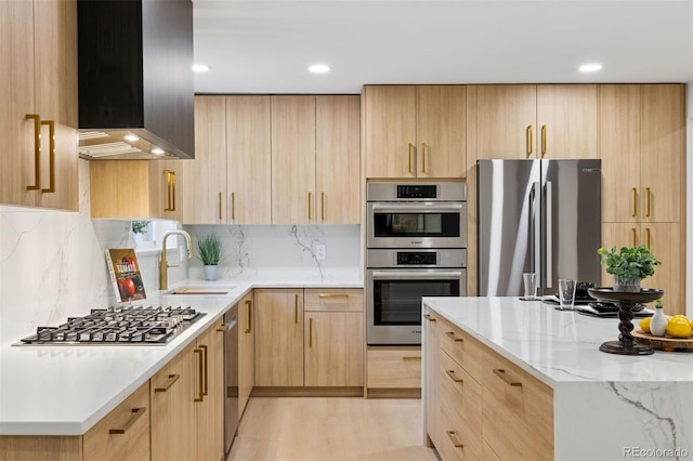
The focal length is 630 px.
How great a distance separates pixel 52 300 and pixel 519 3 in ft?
8.52

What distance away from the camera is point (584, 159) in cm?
474

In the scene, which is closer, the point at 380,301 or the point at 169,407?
the point at 169,407

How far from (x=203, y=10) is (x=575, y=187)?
2975 millimetres

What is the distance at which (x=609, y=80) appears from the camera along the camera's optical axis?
187 inches

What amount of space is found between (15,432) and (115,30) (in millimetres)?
1446

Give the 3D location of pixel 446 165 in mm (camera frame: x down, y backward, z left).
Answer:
(-496, -4797, -758)

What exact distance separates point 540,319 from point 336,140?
2772mm

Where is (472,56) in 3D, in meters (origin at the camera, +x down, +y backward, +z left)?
(-1.11, -4.06, -0.81)

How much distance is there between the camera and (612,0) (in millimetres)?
3070

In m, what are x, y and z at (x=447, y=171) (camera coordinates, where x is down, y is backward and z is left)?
(-0.45, -4.80, -0.77)

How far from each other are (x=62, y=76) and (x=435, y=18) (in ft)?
6.48

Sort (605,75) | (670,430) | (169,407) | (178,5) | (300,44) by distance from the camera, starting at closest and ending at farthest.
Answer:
(670,430), (169,407), (178,5), (300,44), (605,75)

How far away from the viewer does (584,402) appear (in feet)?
5.44

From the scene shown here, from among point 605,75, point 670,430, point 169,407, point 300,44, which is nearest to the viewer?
point 670,430

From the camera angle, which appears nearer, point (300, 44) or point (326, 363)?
point (300, 44)

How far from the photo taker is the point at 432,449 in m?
3.76

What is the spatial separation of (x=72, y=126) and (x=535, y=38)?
2657 mm

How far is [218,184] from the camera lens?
16.8ft

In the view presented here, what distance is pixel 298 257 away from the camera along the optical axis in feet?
18.2

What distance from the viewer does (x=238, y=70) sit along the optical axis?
4.37 m

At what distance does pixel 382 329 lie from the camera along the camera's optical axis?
4844mm
